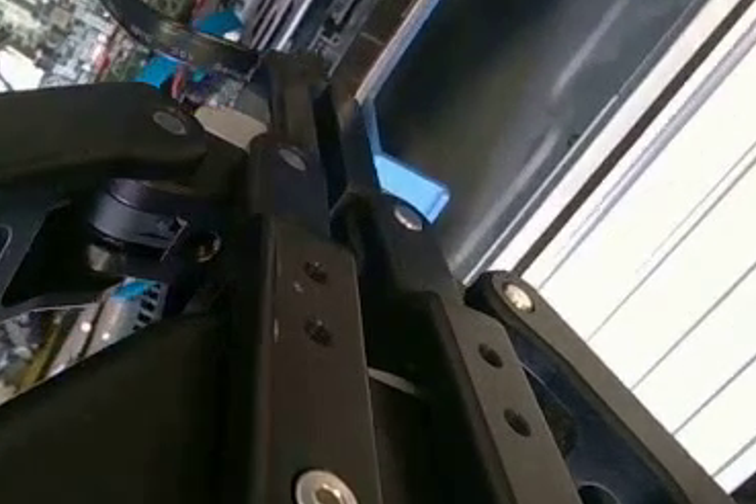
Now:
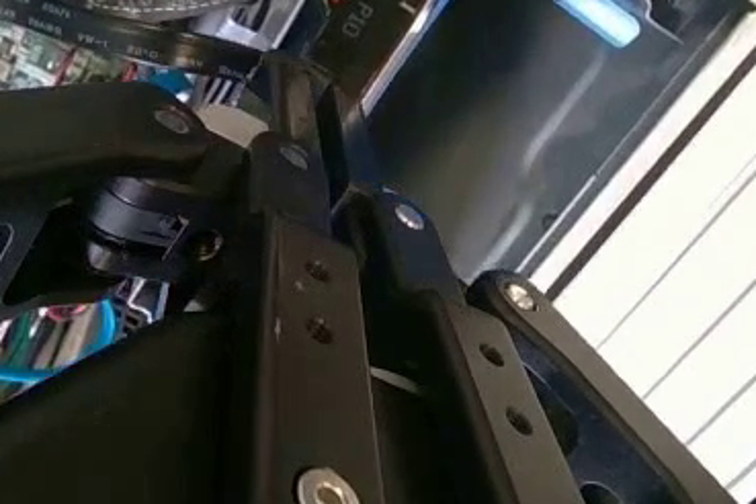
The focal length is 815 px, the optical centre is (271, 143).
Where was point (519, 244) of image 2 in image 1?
[547, 163]
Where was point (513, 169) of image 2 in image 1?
[544, 97]
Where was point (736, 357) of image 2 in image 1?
out of view
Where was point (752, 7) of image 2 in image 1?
out of view
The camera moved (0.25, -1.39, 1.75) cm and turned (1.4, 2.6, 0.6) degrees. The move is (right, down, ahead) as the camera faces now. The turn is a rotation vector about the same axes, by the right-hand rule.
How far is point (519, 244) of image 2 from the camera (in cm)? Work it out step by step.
Match in image 1: (547, 163)
Lens distortion: small
With the camera's turn undone = (547, 163) rotated by (-1.4, -2.6, -0.6) degrees = (507, 180)
Disparity in y = 180 - 244 = -64 px
Pixels from centre = 180 - 143 = 37 px
Depth = (focal length * move down - pixels from centre * move ahead) / disparity = (815 * (-1.39) - 37 * 1.75) / (-64) = (-1132.85 - 64.75) / (-64) = -1197.6 / (-64) = 18.7 cm
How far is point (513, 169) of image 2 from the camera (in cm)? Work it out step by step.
Match in image 1: (544, 97)
Lens distortion: small
With the camera's turn undone = (544, 97) rotated by (-1.4, -2.6, -0.6) degrees = (503, 115)
Disparity in y = 115 - 169 = -54 px
Pixels from centre = 115 - 143 = -28 px
Depth = (focal length * move down - pixels from centre * move ahead) / disparity = (815 * (-1.39) - (-28) * 1.75) / (-54) = (-1132.85 - (-49)) / (-54) = -1083.85 / (-54) = 20.1 cm
